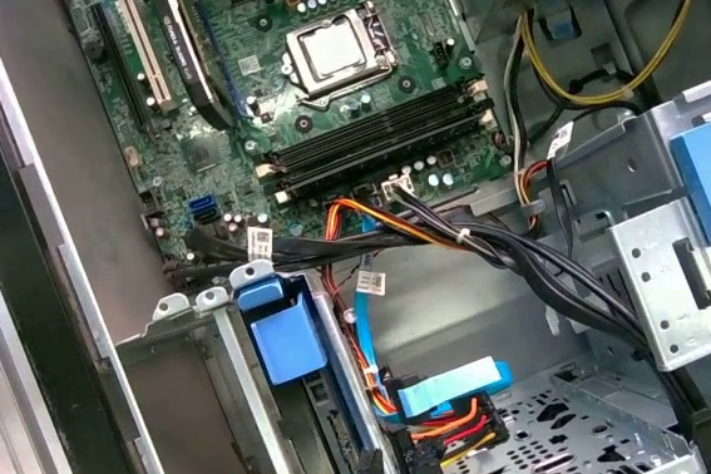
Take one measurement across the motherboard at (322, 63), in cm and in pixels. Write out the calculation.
True size ~ 24.4 cm
Edges: (112, 126), (457, 23)
Size in the image = sqrt((457 - 112)**2 + (126 - 23)**2) = 360 px
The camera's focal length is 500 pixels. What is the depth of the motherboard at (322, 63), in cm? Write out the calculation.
Distance = focal length * true size / size in the image = 500 * 24.4 / 360 = 33.9 cm
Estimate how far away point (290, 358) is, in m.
0.19
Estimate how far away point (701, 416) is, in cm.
18.3
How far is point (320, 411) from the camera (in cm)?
19.6
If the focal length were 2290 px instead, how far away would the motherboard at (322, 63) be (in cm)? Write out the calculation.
Distance = focal length * true size / size in the image = 2290 * 24.4 / 360 = 155.2 cm
